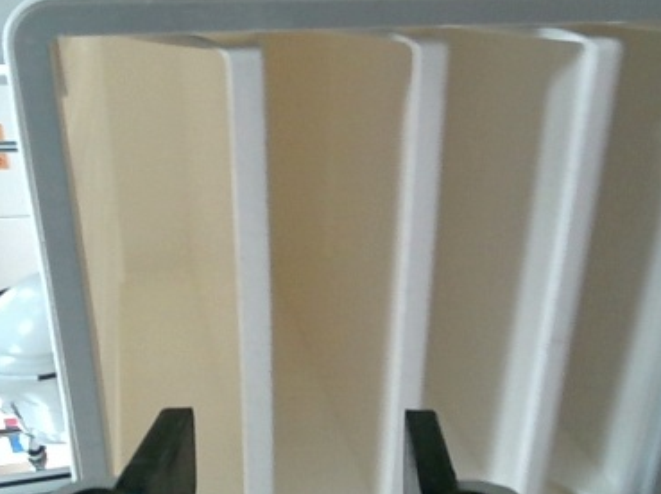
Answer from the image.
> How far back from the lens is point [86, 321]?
roughly 23.7 cm
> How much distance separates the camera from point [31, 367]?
roughly 62.5 cm
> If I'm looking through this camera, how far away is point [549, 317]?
roughly 30.2 cm
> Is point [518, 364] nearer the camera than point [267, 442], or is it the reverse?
point [267, 442]
